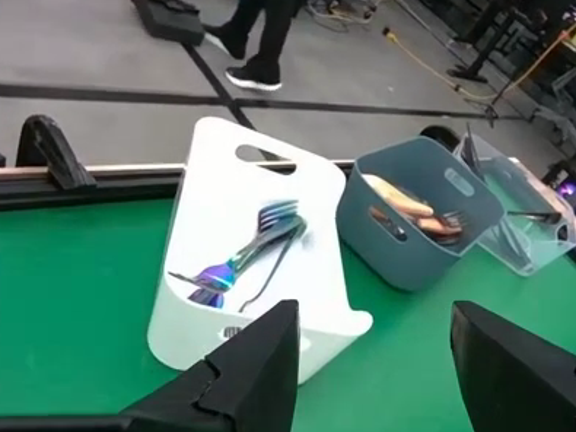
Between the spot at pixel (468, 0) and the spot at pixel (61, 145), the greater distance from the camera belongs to the spot at pixel (468, 0).
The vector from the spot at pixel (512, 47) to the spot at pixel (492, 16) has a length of 15 inches.
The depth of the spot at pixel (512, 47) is 181 inches.
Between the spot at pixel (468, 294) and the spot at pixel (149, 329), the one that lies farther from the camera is the spot at pixel (468, 294).
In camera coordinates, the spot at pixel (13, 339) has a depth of 12 inches.
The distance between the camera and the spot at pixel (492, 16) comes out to 183 inches.
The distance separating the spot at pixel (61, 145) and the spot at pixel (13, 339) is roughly 6 inches.
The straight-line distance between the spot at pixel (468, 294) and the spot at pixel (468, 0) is 209 inches.
